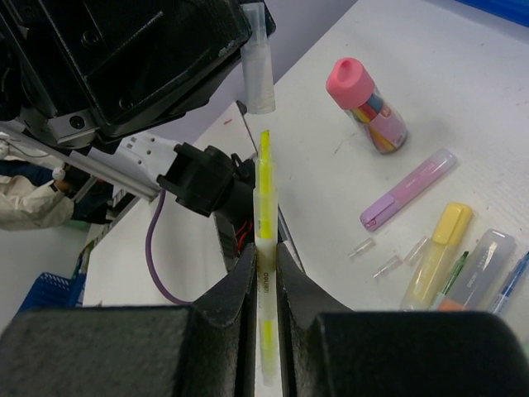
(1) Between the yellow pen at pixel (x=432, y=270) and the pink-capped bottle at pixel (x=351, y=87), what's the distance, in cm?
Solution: 19.0 cm
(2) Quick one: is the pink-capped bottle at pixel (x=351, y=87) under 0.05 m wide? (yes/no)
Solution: yes
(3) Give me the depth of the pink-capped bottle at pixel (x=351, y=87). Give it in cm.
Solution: 31.4 cm
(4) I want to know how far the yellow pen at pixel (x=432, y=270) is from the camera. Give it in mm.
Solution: 299 mm
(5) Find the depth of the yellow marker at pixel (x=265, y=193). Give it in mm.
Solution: 131 mm
